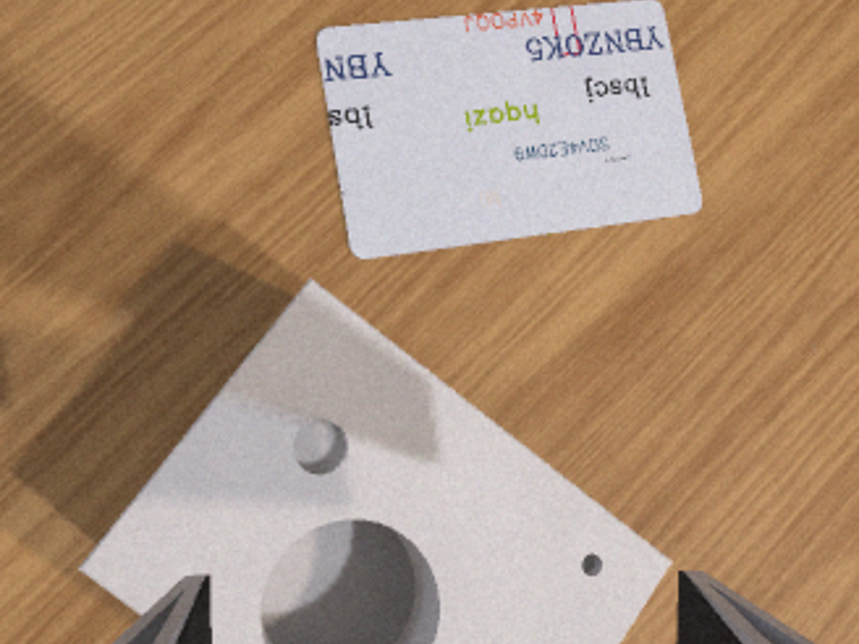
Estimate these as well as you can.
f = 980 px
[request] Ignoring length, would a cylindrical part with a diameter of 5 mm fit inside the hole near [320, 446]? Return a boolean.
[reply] true
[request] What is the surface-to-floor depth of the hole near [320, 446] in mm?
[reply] 4
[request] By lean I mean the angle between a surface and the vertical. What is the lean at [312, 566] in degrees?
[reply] 90
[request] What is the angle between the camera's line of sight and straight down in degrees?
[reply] 13
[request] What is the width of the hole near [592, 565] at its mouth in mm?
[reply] 4
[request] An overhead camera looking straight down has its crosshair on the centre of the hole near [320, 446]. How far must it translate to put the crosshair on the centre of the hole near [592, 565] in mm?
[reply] 57
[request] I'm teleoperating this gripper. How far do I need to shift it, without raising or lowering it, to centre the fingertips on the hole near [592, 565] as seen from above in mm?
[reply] 39
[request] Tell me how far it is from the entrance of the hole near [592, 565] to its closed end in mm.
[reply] 4
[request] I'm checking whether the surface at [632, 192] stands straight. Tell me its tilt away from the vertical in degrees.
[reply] 90
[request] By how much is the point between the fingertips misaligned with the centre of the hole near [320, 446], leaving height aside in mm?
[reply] 26
